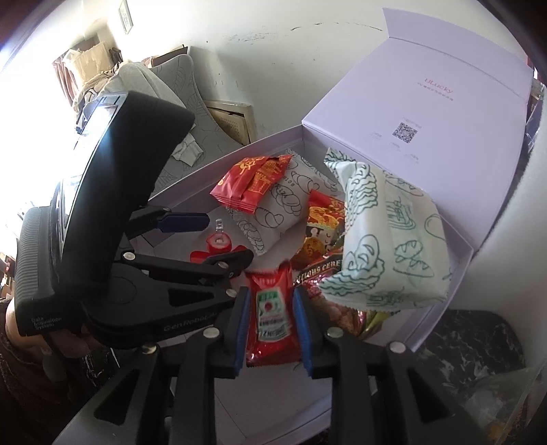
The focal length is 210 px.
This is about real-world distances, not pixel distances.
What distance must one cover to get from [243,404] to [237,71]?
32.67 inches

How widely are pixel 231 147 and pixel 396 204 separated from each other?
0.782 meters

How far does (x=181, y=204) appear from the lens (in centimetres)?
20.3

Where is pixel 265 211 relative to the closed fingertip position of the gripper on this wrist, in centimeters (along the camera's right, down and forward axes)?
(-0.6, -5.8, 4.7)

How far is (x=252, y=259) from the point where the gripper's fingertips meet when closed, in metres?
0.064

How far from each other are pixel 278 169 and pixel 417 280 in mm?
143

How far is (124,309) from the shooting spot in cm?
6.7

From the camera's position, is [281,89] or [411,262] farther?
[281,89]

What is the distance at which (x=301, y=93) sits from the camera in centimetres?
47.1

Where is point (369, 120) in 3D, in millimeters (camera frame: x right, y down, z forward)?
(98, -117, 171)

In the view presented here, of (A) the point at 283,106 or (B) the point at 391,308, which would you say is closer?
(B) the point at 391,308

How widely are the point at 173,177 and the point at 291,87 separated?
48.9 cm

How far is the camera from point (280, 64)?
17.06 inches

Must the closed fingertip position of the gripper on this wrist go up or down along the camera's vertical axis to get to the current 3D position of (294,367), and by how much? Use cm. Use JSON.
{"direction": "down", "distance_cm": 6.0}

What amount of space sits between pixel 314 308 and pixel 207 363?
5.5 cm

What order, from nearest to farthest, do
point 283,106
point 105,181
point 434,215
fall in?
point 105,181 → point 434,215 → point 283,106

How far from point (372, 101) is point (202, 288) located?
23.3 cm

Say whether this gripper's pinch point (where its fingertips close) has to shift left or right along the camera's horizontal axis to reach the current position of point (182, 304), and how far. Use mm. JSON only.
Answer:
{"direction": "left", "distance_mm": 47}

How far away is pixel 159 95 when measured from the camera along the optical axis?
535mm

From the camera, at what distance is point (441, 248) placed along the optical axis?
8.4cm

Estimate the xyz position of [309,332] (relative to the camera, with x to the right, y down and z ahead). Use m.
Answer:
(0.015, 0.038, 0.077)

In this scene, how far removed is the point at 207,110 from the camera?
69.0 cm

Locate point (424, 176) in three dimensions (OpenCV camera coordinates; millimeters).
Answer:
(127, -50, 136)

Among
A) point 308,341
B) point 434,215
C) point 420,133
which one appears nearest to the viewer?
point 308,341

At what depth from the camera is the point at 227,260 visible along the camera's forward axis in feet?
0.481

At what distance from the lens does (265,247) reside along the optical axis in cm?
18.0

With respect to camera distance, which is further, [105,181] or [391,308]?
[391,308]
